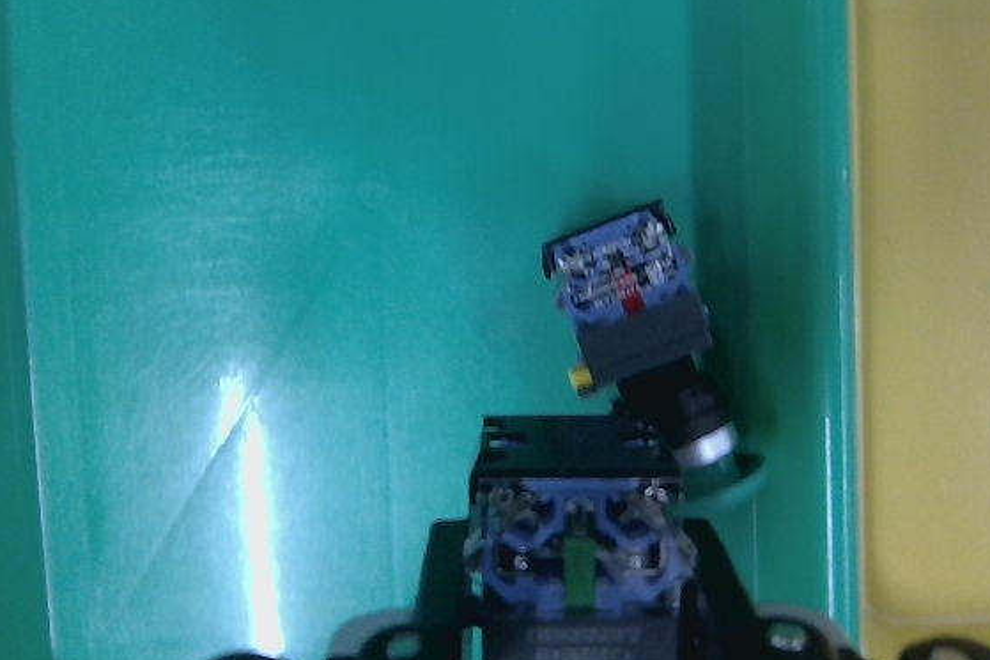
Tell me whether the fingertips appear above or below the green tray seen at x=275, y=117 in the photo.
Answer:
Below.
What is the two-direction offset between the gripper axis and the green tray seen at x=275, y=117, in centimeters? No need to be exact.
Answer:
8 cm to the left, 9 cm up.
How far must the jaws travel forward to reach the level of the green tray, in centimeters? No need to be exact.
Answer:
Around 8 cm.
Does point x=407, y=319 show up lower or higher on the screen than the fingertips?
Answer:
Higher.
